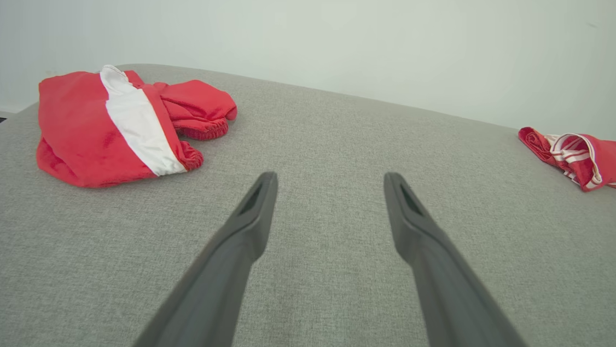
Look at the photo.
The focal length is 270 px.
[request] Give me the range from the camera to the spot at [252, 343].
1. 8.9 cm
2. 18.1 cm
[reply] 2
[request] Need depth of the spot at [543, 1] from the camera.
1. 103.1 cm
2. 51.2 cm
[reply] 2
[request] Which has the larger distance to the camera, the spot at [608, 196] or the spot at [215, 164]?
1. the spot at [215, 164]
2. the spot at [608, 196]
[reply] 2
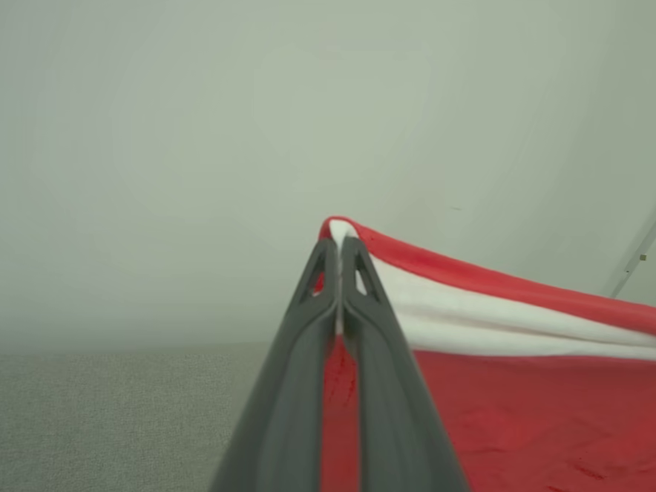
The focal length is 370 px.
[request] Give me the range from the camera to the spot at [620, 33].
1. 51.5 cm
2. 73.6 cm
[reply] 2
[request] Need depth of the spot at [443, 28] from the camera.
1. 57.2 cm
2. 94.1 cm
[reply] 1
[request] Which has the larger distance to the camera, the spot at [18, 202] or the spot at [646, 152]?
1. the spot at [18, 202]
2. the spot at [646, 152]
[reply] 2
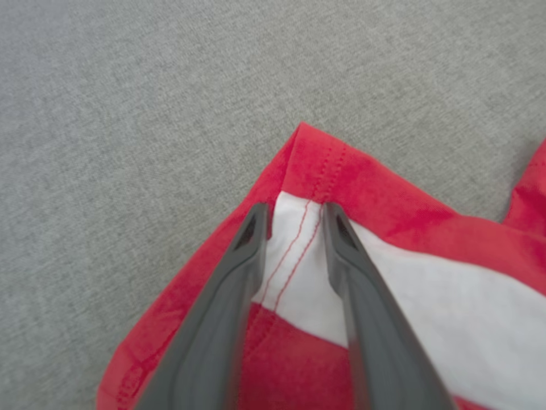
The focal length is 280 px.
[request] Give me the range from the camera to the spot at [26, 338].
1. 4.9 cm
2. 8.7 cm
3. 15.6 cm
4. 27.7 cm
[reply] 2
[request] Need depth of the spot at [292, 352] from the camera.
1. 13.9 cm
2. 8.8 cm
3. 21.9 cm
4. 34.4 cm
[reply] 2
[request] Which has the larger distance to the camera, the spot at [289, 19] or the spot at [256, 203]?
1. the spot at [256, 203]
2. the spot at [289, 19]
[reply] 2
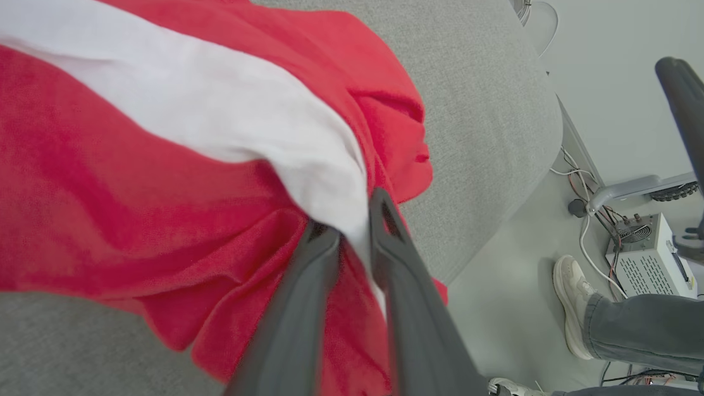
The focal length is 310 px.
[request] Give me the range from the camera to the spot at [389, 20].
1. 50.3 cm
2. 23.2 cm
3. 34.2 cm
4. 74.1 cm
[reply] 2
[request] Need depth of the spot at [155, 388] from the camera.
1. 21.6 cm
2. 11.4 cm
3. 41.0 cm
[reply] 2
